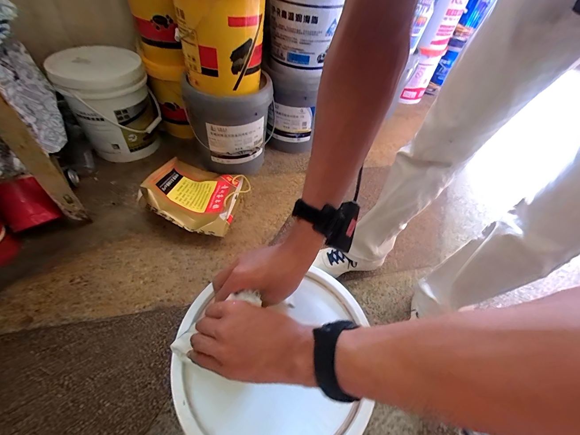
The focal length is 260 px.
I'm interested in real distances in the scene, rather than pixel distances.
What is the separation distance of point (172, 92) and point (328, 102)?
94.3 centimetres

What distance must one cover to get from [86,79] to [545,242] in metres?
1.25

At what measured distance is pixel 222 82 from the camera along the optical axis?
0.77 meters

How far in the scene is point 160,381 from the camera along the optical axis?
0.60 metres

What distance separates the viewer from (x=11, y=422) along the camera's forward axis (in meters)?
0.53

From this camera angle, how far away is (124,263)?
77.2 cm

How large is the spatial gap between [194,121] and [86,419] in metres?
0.81

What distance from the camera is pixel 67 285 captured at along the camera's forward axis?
71.8 centimetres

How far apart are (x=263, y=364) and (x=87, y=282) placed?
0.70m

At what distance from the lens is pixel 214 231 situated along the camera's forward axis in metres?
0.82

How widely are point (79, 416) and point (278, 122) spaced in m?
1.02

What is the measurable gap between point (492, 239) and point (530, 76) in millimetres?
280

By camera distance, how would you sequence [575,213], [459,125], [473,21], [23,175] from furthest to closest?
[473,21]
[23,175]
[459,125]
[575,213]

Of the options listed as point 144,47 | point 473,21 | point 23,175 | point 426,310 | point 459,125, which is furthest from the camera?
point 473,21

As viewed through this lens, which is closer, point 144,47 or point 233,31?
point 233,31

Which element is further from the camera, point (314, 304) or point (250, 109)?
point (250, 109)

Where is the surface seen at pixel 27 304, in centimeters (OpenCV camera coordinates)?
(-66.8, 22.1, 67.2)

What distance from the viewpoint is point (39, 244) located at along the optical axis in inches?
31.91

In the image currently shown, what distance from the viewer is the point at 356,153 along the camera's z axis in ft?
1.01

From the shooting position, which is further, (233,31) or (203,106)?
(203,106)

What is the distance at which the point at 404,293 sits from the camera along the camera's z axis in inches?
31.23

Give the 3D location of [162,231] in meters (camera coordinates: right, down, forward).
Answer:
(-0.409, 0.046, 0.846)

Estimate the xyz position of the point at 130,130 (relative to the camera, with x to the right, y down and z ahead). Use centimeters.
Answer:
(-58.0, -31.8, 96.2)
